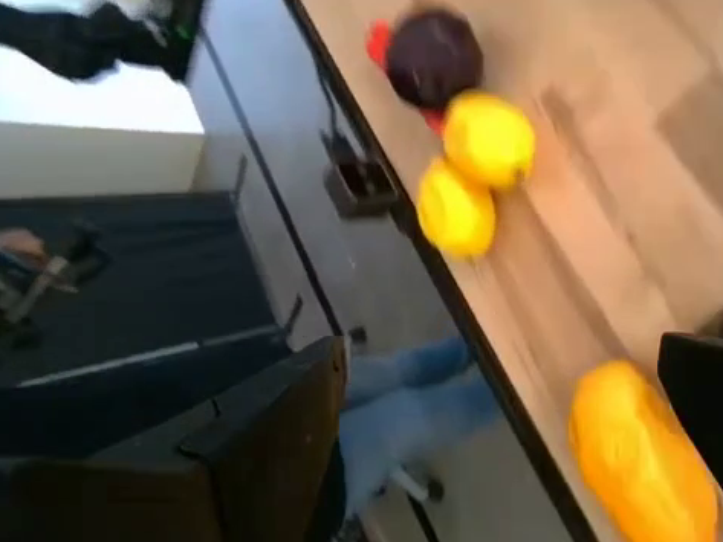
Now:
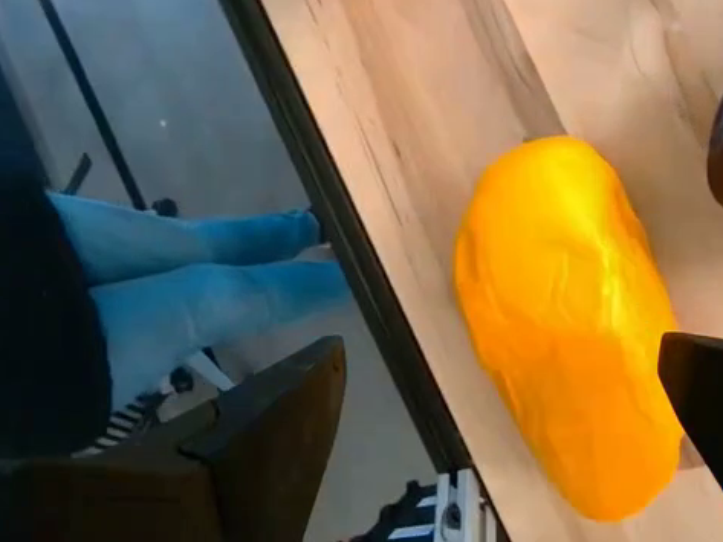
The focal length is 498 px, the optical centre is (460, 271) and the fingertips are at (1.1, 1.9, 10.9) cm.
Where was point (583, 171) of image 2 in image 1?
[631, 384]
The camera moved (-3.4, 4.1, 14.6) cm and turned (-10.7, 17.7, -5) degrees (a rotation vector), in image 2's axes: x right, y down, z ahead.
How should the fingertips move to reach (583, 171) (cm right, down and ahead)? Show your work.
Same point in image 1: (631, 384)
Lens distortion: small
Corrected for the turn = (631, 384) rotated by (10.7, -17.7, 5) degrees = (463, 292)
Disparity in y = 292 − 171 = 121 px
Pixels from centre = 292 − 271 = 21 px
Depth = (focal length × move down − pixels from centre × move ahead) / disparity = (498 × 4.1 − 21 × 14.6) / 121 = (2041.8 − 306.6) / 121 = 1735.2 / 121 = 14.3 cm
Right of the camera = (x − centre x) × depth / focal length = (583 − 460) × 14.3 / 498 = 3.5 cm
Down from the camera = (y − centre y) × depth / focal length = (171 − 271) × 14.3 / 498 = -2.9 cm
From the fingertips = (right, down, depth) − fingertips = (3.5, -2.9, 14.3) − (1.1, 1.9, 10.9) = (2.4, -4.8, 3.4) cm
Between the fingers? no
